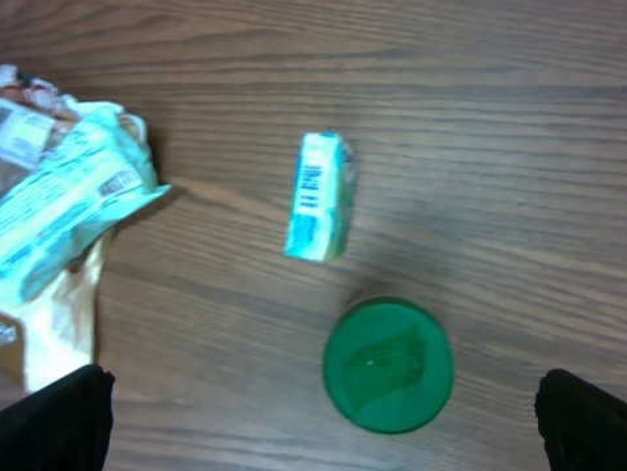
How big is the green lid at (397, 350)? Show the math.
True size: about 6.6 cm
Edges: (360, 426), (419, 306)
Size in pixels = sqrt((419 - 360)^2 + (426 - 306)^2) = 134 px
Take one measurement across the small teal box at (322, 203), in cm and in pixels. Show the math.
True size: about 7.5 cm
Edges: (313, 261), (333, 133)
Size in pixels = sqrt((333 - 313)^2 + (261 - 133)^2) = 130 px
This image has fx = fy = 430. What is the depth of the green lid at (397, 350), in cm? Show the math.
Distance = focal length * true size / size in pixels = 430 * 6.6 / 134 = 21.2 cm
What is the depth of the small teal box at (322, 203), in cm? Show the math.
Distance = focal length * true size / size in pixels = 430 * 7.5 / 130 = 24.8 cm
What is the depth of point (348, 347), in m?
0.209
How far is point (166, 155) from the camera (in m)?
0.317
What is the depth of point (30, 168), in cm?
30.2
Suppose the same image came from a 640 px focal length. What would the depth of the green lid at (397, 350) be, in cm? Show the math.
Distance = focal length * true size / size in pixels = 640 * 6.6 / 134 = 31.5 cm
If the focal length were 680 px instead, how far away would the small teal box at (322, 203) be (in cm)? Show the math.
Distance = focal length * true size / size in pixels = 680 * 7.5 / 130 = 39.2 cm
